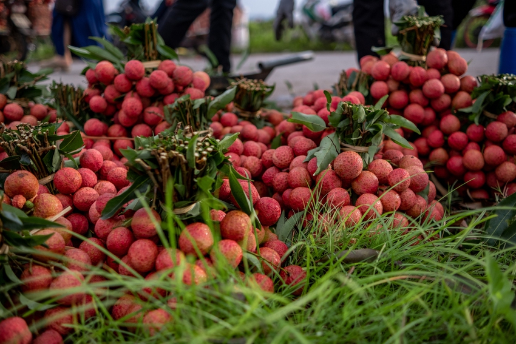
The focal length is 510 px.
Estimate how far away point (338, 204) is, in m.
0.64
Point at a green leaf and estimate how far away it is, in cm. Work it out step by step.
Location: (125, 196)
Opposite edges: (101, 218), (148, 177)
Apparent size = √((148 - 101)² + (218 - 177)²) = 62 px
Physical size ≈ 6.5 cm
Distance = focal length × physical size / apparent size = 510 × 6.5 / 62 = 53.5 cm
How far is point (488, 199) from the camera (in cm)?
75.2
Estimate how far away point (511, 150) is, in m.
0.72
